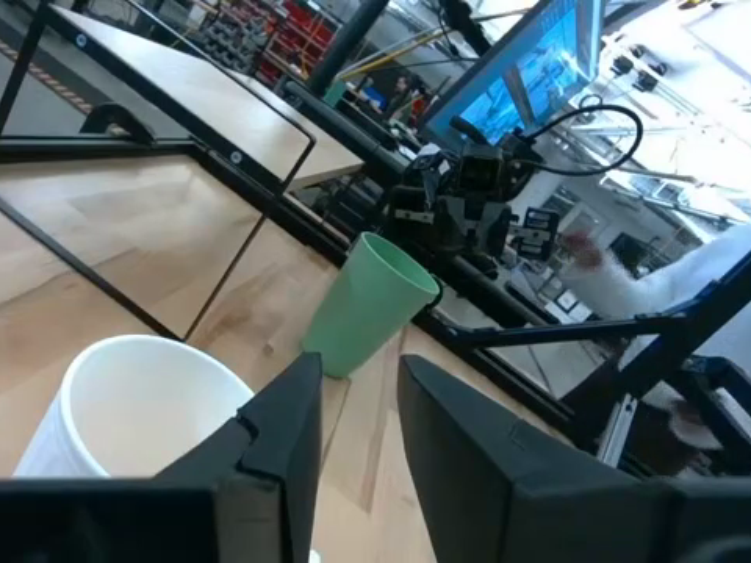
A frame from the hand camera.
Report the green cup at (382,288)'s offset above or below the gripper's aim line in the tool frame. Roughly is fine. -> Go 12 centimeters down.
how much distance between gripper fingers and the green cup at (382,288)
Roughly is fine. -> 42 centimeters in a straight line.
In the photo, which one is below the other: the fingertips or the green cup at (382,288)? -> The fingertips appear below the green cup at (382,288) in the photo.
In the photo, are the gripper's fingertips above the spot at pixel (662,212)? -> No.
